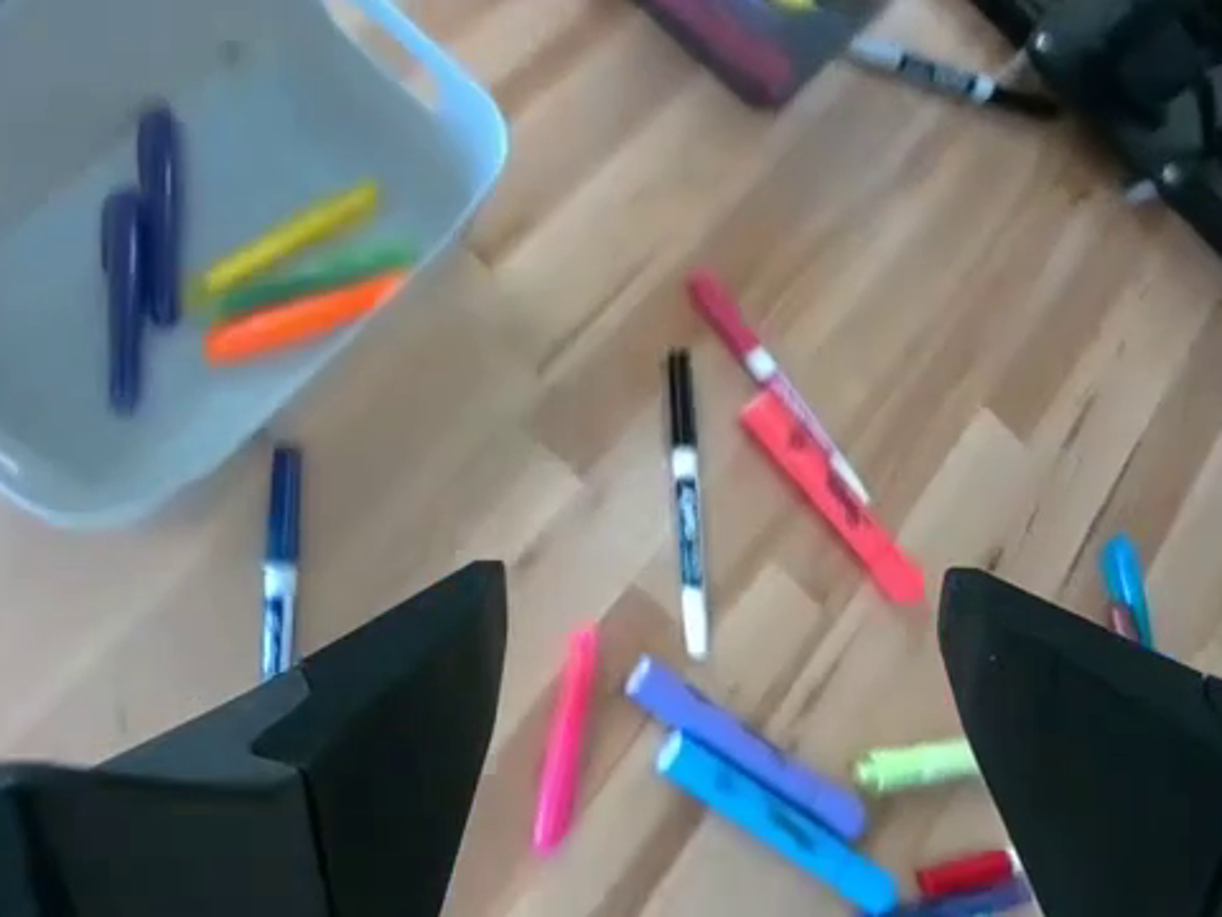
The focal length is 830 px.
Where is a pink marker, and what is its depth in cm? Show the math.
Position in the image: (553, 811)
Edge pixels: (548, 853), (582, 634)
Span in pixels = √((582 − 548)² + (853 − 634)²) = 222 px
Actual span ≈ 8.5 cm
Depth = focal length × actual span ÷ span in pixels = 830 × 8.5 ÷ 222 = 31.8 cm
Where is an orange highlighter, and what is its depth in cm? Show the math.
Position in the image: (770, 421)
Edge pixels: (752, 400), (919, 599)
Span in pixels = √((919 − 752)² + (599 − 400)²) = 260 px
Actual span ≈ 12.1 cm
Depth = focal length × actual span ÷ span in pixels = 830 × 12.1 ÷ 260 = 38.6 cm
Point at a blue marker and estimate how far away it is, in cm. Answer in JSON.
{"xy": [714, 780], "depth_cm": 33.6}
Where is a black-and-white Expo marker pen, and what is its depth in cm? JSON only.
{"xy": [678, 373], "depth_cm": 37.4}
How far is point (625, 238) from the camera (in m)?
0.386
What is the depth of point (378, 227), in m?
0.344
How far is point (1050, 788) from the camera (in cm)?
8.3
